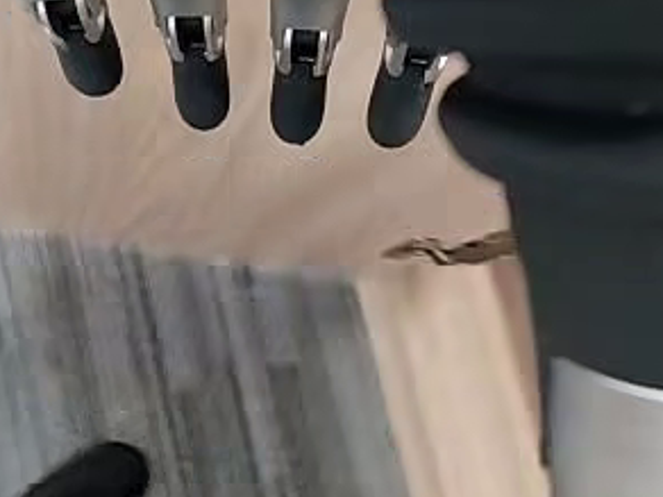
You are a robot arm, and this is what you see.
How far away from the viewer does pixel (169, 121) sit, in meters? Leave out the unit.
0.382
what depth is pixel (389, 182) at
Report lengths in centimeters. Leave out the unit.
45.1
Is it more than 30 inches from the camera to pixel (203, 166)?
no
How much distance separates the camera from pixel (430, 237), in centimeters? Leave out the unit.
56.8
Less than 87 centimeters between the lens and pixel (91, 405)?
yes
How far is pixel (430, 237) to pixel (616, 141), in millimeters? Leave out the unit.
505
